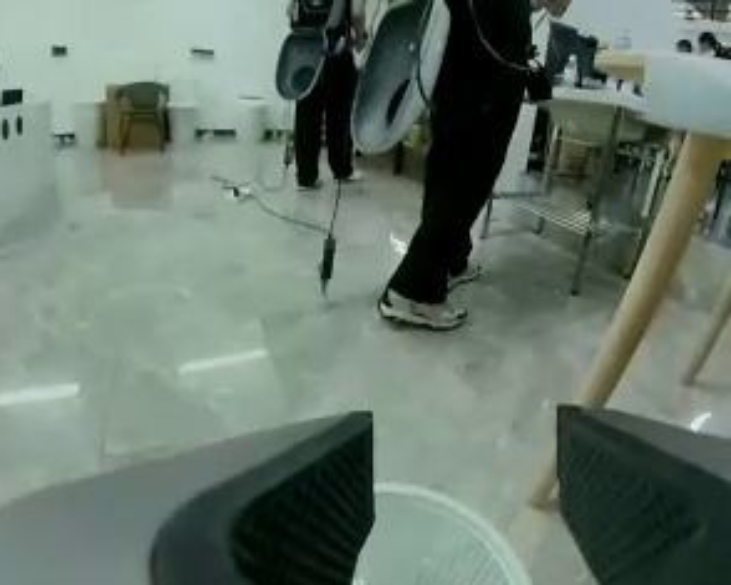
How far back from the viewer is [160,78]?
3.96 m

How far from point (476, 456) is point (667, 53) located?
0.77 metres

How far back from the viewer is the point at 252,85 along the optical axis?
436.8 centimetres

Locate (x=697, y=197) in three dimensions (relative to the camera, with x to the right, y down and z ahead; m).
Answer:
(0.377, -0.100, 0.313)

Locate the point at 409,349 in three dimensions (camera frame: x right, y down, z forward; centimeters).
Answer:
(11.8, 16.2, 105.7)

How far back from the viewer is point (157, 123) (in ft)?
11.57

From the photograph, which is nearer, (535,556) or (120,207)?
(535,556)

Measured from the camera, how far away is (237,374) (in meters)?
0.94

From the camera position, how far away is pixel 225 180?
2.57m

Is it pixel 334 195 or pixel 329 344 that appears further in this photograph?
pixel 334 195

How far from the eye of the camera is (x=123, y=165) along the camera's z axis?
2.86 meters

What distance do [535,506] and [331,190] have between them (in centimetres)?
224.0

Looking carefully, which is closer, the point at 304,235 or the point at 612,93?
the point at 612,93

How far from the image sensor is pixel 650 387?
867 millimetres

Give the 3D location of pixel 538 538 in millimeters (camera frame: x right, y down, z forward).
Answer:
(275, 447, 568)

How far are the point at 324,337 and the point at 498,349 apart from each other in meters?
0.50

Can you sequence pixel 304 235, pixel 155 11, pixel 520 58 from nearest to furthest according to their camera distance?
pixel 520 58 → pixel 304 235 → pixel 155 11

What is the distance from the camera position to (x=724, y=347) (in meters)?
0.97

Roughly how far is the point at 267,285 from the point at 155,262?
1.592 feet

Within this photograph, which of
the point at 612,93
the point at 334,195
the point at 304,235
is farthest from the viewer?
the point at 334,195

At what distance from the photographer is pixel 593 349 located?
3.398 feet

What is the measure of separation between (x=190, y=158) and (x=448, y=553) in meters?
3.60

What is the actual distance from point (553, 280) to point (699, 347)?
2.360ft
